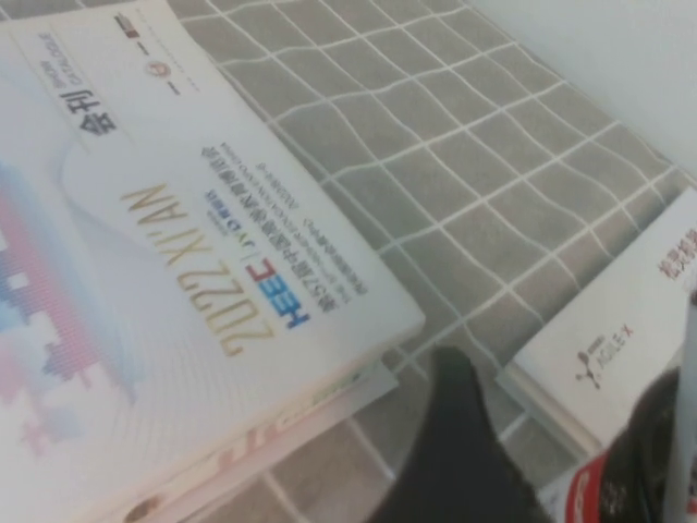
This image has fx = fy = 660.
Q1. In this image, which is closer: point 150,446 or point 444,150?
a) point 444,150
b) point 150,446
A1. b

Q2. How much more remote from the camera is point 457,67 than point 555,449?
a) 3 inches
b) 5 inches
c) 7 inches
A2. c

Q3. What's the range from the camera to point 84,288?
a) 9 inches
b) 16 inches
A3. a

Q4. Report the depth value at point 613,359.
a) 8 inches
b) 12 inches
A4. b

Q5. What's the distance from my viewpoint to point 292,496?
a) 9 inches
b) 5 inches
A5. a

Q6. Next, the distance between point 555,449 and point 444,150.
a) 4 inches
b) 1 inch
c) 7 inches
d) 2 inches
A6. c

Q7. What's the spatial distance between point 613,359 and point 292,496?
a) 6 inches
b) 9 inches
A7. a

Q8. Not the pixel distance, the real one: how far is point 457,67 from point 150,446?
a) 42 inches
b) 13 inches
c) 24 inches
A8. b

